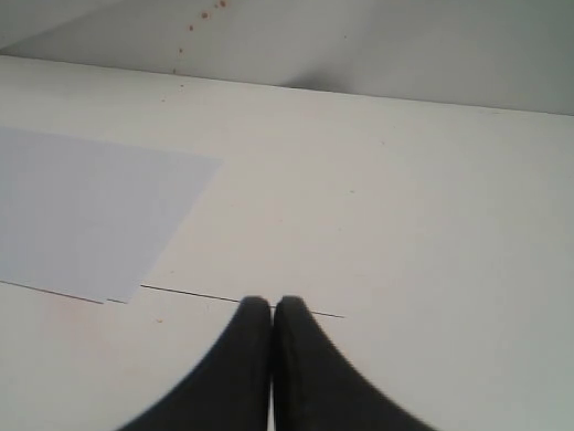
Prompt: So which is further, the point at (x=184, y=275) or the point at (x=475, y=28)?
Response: The point at (x=475, y=28)

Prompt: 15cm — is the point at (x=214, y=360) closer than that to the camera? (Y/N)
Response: Y

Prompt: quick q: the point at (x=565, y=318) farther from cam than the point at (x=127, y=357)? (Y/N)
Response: Y

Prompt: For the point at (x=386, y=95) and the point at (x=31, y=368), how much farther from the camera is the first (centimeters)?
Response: 37.5cm

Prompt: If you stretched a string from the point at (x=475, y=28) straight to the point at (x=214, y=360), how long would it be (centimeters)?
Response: 63.1cm

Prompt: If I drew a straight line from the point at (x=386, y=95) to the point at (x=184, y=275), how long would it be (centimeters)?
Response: 41.1cm

